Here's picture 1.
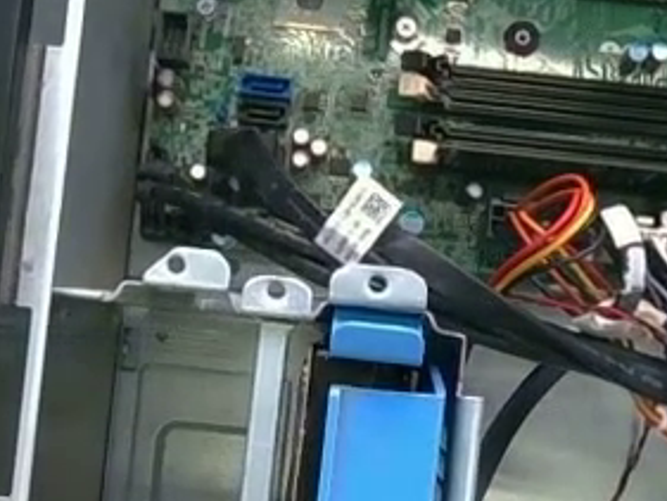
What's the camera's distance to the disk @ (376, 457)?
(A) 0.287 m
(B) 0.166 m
B

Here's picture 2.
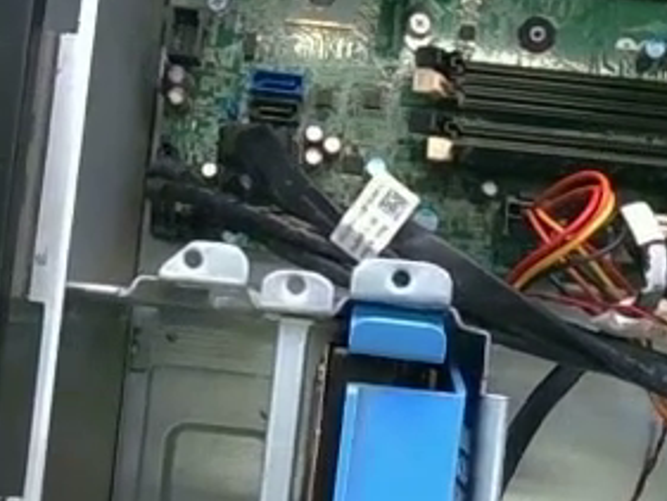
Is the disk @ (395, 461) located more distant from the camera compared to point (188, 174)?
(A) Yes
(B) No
B

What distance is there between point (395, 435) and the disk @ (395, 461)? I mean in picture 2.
0.004 m

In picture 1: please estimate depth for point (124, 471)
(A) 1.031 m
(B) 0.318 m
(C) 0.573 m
B

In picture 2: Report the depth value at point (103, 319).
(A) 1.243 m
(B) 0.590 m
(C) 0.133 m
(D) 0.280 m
D

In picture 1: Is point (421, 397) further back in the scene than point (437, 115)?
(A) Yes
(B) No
B

